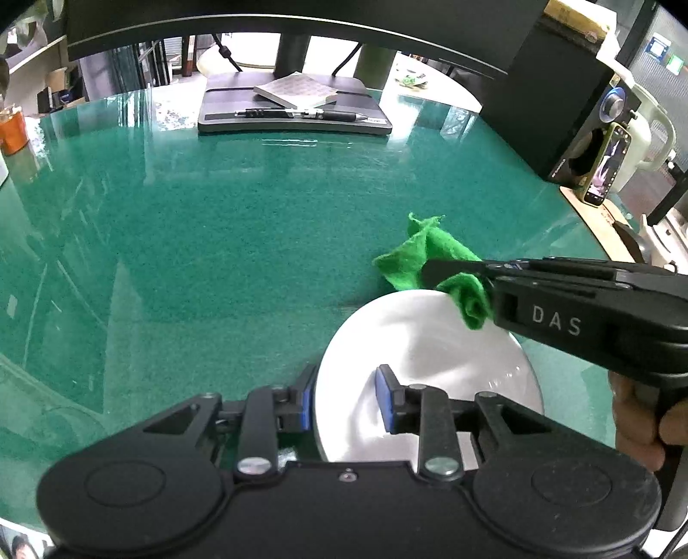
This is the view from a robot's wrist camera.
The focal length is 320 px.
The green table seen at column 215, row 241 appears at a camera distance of 20.3 cm.
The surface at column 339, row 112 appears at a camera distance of 31.1 cm.
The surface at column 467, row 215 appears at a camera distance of 29.0 cm.
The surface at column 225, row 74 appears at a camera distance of 34.1 cm.
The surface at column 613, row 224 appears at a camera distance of 41.3 cm.
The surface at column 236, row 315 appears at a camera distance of 17.8 cm.
